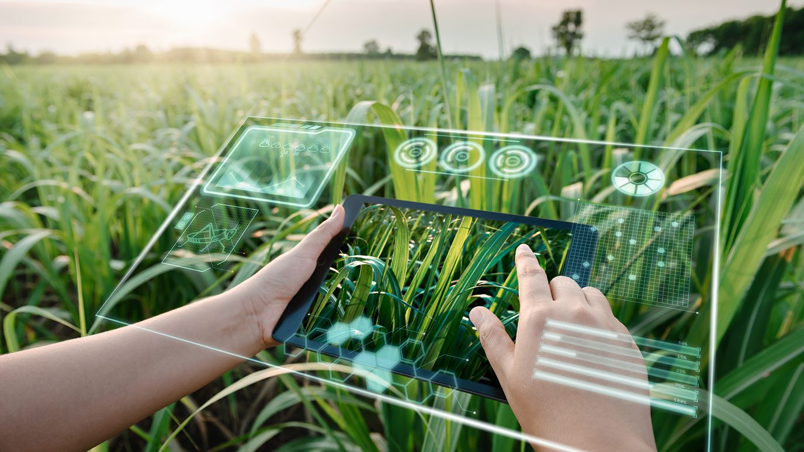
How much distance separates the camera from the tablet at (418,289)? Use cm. Maybe 41.4 centimeters.
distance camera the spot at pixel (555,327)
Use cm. It's roughly 35.8 centimeters from the lens.
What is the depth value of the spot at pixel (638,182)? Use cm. Around 48.0 centimeters.
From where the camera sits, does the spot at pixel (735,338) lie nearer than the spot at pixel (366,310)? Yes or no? no
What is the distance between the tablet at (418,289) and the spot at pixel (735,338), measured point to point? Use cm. roughly 33.0 centimeters
